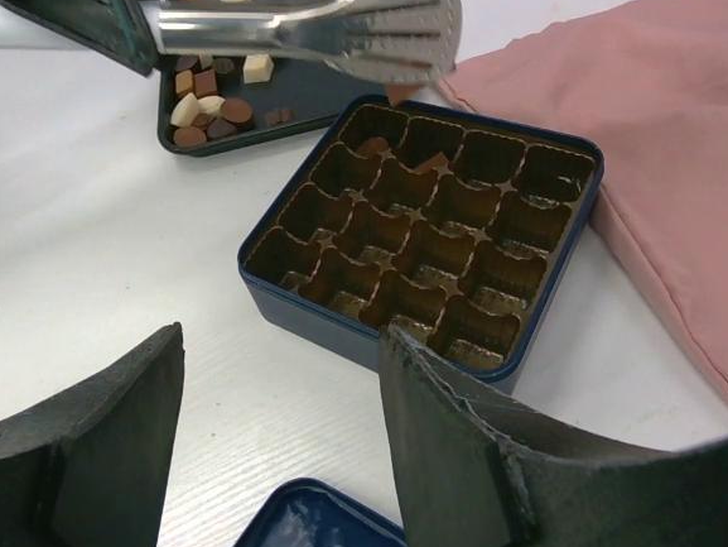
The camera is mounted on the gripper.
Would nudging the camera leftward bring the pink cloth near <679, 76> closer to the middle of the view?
No.

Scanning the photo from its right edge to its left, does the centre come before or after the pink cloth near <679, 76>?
After.

